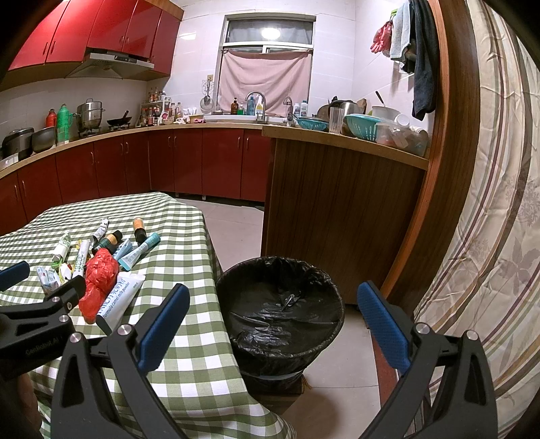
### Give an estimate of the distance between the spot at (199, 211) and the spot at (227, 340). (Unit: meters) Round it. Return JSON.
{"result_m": 0.32}

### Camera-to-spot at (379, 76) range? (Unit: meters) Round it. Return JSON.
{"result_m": 0.97}

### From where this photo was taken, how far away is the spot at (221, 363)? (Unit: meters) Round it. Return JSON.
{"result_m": 0.16}

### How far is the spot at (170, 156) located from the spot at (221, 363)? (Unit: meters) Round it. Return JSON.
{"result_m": 2.05}

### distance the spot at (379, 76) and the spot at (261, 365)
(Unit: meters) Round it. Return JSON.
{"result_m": 1.59}

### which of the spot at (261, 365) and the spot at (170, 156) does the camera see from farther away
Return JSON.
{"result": "spot at (170, 156)"}

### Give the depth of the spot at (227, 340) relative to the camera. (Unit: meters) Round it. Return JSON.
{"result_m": 0.19}

